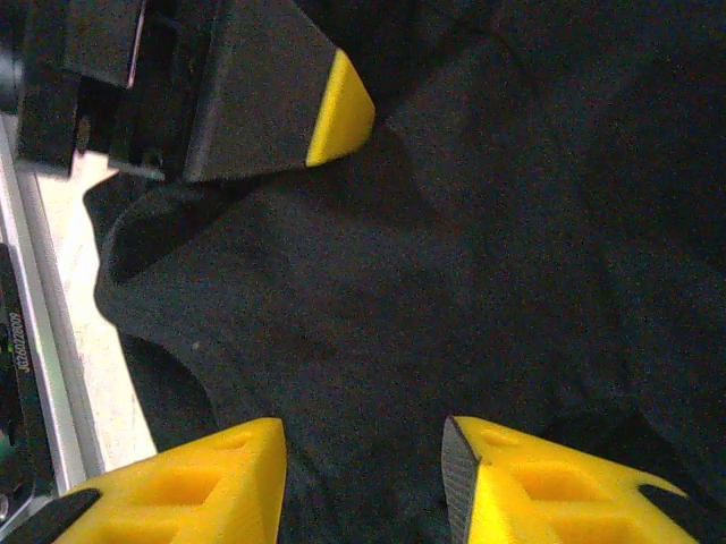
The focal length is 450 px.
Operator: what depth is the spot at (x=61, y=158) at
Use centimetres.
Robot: 9.1
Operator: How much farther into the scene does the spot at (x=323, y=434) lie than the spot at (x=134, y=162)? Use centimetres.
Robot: 2.8
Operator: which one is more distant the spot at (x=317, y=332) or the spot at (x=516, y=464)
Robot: spot at (x=317, y=332)
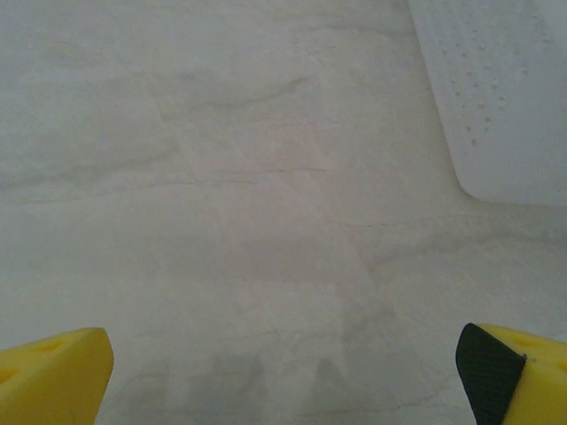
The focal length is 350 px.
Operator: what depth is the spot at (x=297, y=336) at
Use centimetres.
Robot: 15.2
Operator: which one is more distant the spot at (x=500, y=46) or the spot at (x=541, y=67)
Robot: spot at (x=500, y=46)
